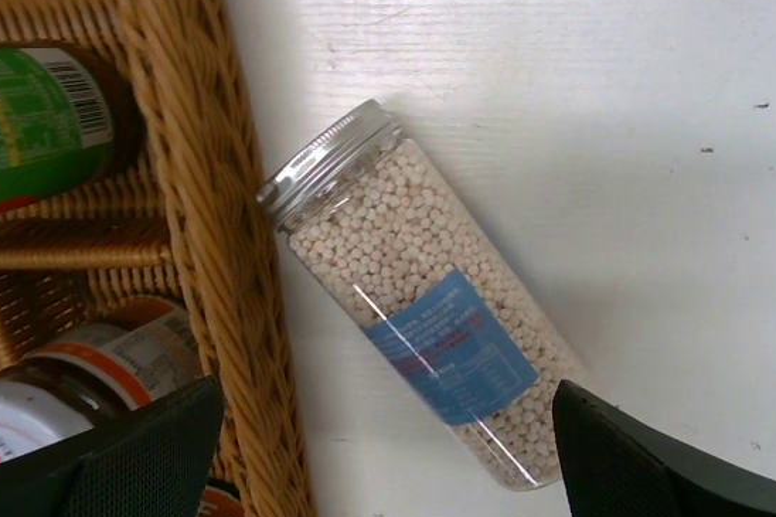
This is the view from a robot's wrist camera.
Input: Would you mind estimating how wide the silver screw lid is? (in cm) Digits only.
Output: 1.2
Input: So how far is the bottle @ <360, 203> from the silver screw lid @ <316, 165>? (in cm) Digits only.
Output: 1.9
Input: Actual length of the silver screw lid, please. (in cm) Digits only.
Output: 5.2
